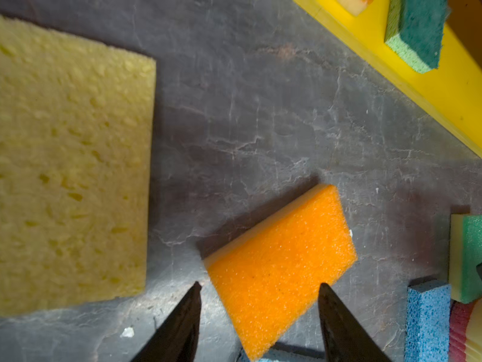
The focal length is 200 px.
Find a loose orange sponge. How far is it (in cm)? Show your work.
Position in the image: (280, 266)
Edges: (226, 312), (349, 230)
Size in pixels = sqrt((349 - 226)^2 + (312 - 230)^2) = 148 px
True size ≈ 11.4 cm
Depth = focal length * true size / size in pixels = 200 * 11.4 / 148 = 15.4 cm
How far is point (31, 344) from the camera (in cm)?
10.2
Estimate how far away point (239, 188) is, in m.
0.151
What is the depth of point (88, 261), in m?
0.099
